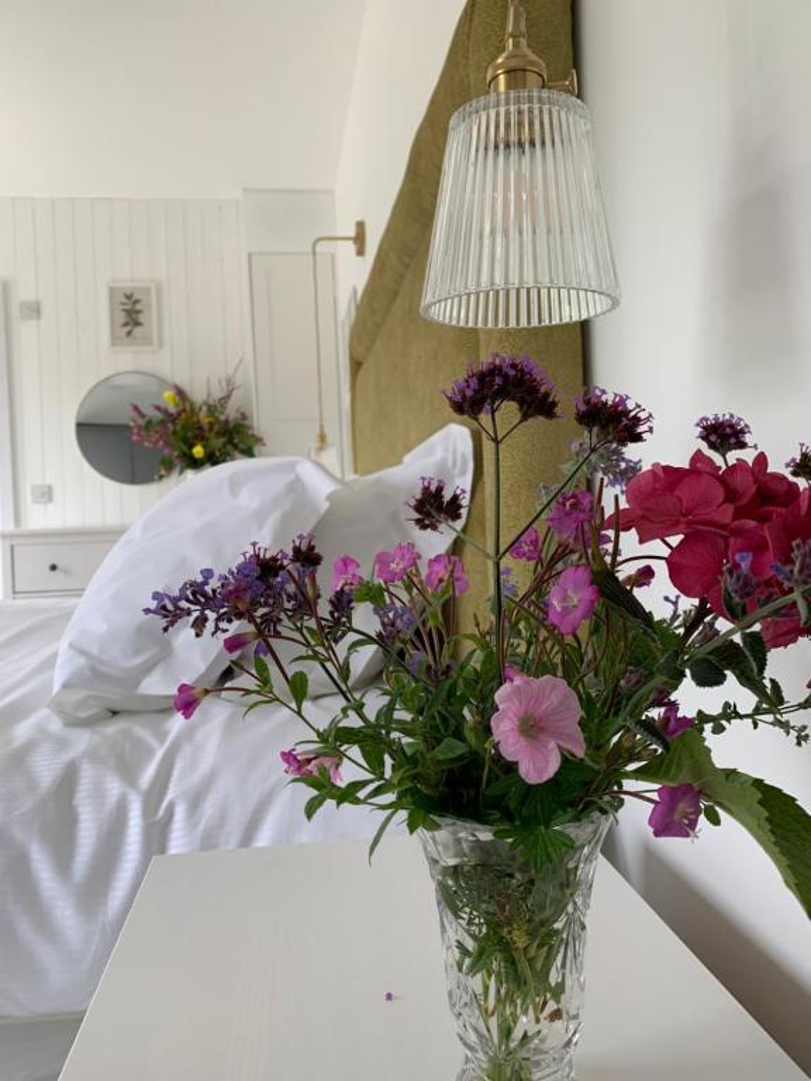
Estimate the real-world distance between the pink flower at (x=537, y=725) and the crystal glass vase at (x=513, y=947). Answer in m. Approximately 0.175 m
Depth-wise, which is further back, the ribbed glass lampshade at (x=520, y=217) or the crystal glass vase at (x=513, y=947)? The ribbed glass lampshade
Check which of point (x=465, y=128) and the white pillow at (x=165, y=562) is farther from the camera. The white pillow at (x=165, y=562)
dist the flower bouquet at (x=195, y=430) to the wall sconce at (x=321, y=438), in m? Approximately 0.792 m
Which sits further from the lens, the flower bouquet at (x=195, y=430) or the wall sconce at (x=321, y=438)? The flower bouquet
Which is closer: the pink flower at (x=537, y=725), point (x=532, y=313)? The pink flower at (x=537, y=725)
Distance of point (x=197, y=790) from the lens, in m? Approximately 1.446 m
Checking: how far is point (x=801, y=244) from my camera right now, in m? Approximately 0.997 m
